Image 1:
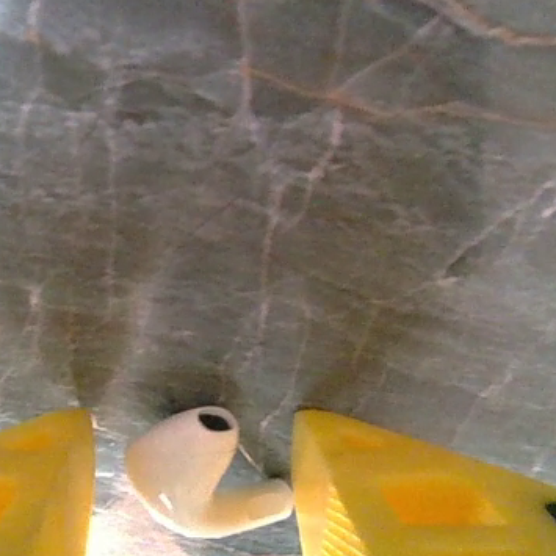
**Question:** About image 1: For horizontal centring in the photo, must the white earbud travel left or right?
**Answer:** right

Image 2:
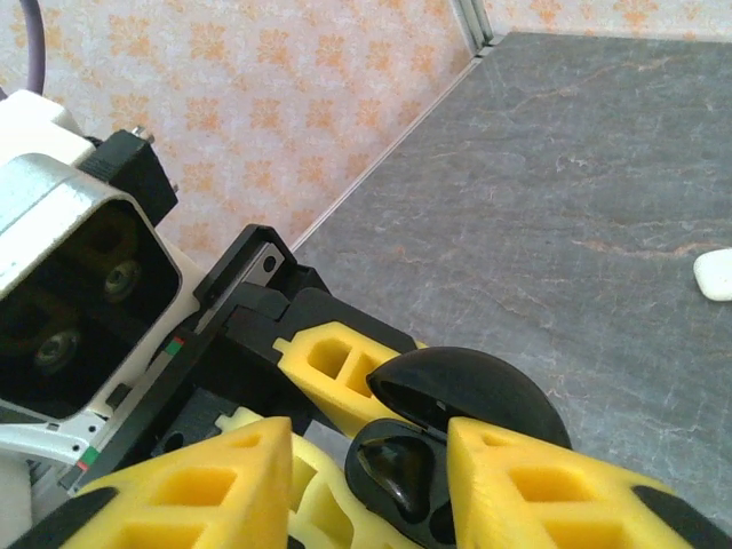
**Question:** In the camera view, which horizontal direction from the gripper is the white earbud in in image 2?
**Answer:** right

